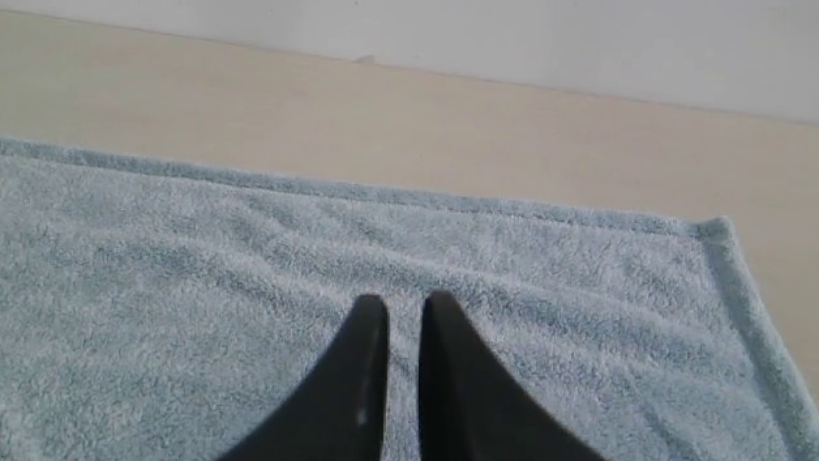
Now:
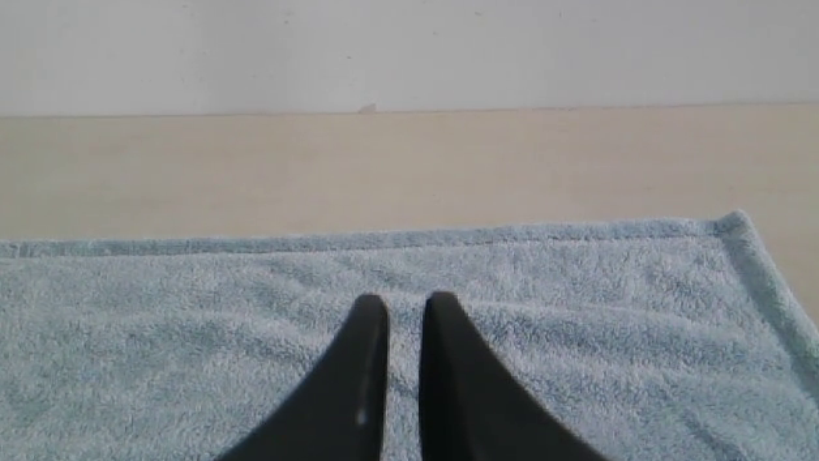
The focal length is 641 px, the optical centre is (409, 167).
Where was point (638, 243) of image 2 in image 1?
[620, 234]
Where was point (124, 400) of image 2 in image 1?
[86, 312]
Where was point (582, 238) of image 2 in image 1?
[565, 221]
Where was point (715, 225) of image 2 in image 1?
[698, 228]
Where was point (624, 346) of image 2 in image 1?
[594, 332]
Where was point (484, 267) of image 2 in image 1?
[466, 234]
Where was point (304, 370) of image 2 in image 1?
[273, 309]
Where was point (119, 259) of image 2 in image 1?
[94, 170]
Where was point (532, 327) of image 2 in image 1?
[506, 300]
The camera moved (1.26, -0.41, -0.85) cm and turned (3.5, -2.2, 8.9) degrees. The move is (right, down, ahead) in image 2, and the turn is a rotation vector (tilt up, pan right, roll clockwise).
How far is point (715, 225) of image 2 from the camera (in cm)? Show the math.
Match in image 1: (698, 228)
Lens distortion: small
Without the rotation = (698, 228) rotated by (-3.5, 2.2, -8.9) degrees = (739, 220)
Shift in x = 739 − 715 = 24 px
Pixels from centre = 739 − 409 = 330 px
Depth = (focal length × move right − pixels from centre × move ahead) ÷ shift = (641 × 1.26 − 330 × (-0.85)) ÷ 24 = (807.66 − (-280.5)) ÷ 24 = 1088.16 ÷ 24 = 45.3 cm
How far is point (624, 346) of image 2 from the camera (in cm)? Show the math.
Match in image 1: (594, 332)
Lens distortion: small
Without the rotation = (594, 332) rotated by (-3.5, 2.2, -8.9) degrees = (651, 343)
Shift in x = 651 − 624 = 27 px
Pixels from centre = 651 − 409 = 242 px
Depth = (focal length × move right − pixels from centre × move ahead) ÷ shift = (641 × 1.26 − 242 × (-0.85)) ÷ 27 = (807.66 − (-205.7)) ÷ 27 = 1013.36 ÷ 27 = 37.5 cm
